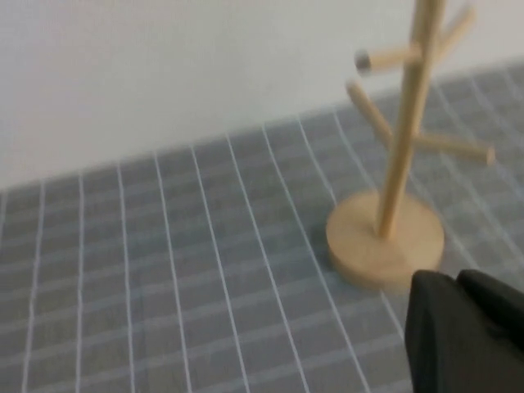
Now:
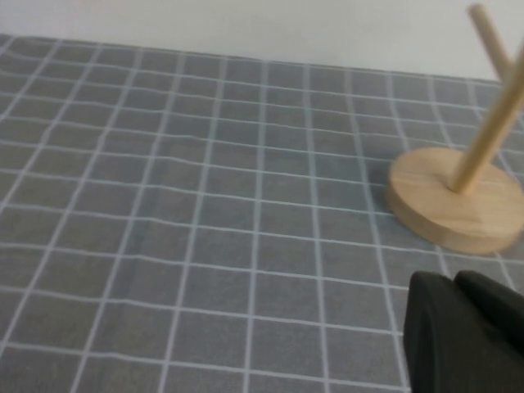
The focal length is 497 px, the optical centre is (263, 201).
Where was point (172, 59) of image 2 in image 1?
[110, 180]
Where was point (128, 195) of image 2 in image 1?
[120, 343]
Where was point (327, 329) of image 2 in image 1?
out of view
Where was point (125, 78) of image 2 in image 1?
[77, 216]
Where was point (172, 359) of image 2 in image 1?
out of view
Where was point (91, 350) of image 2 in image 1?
out of view
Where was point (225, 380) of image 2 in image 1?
out of view
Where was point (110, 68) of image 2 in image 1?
[58, 210]
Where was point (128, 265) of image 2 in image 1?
out of view
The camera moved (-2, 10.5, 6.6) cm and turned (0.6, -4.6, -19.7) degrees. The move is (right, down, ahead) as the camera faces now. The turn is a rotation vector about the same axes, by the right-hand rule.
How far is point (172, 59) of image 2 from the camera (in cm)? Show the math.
In image 1: (110, 180)
Lens distortion: small
With the camera's turn undone = (110, 180) rotated by (-0.6, 4.6, 19.7) degrees = (167, 143)
Shift in y = 143 - 59 = 84 px
Pixels from centre = 143 - 201 = -58 px
Depth = (focal length * move down - pixels from centre * move ahead) / shift = (497 * 10.5 - (-58) * 6.6) / 84 = (5218.5 - (-382.8)) / 84 = 5601.3 / 84 = 66.7 cm
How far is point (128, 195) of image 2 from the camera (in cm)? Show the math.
In image 1: (120, 343)
Lens distortion: small
With the camera's turn undone = (120, 343) rotated by (-0.6, 4.6, 19.7) degrees = (122, 296)
Shift in y = 296 - 195 = 101 px
Pixels from centre = 296 - 201 = 95 px
Depth = (focal length * move down - pixels from centre * move ahead) / shift = (497 * 10.5 - 95 * 6.6) / 101 = (5218.5 - 627) / 101 = 4591.5 / 101 = 45.5 cm
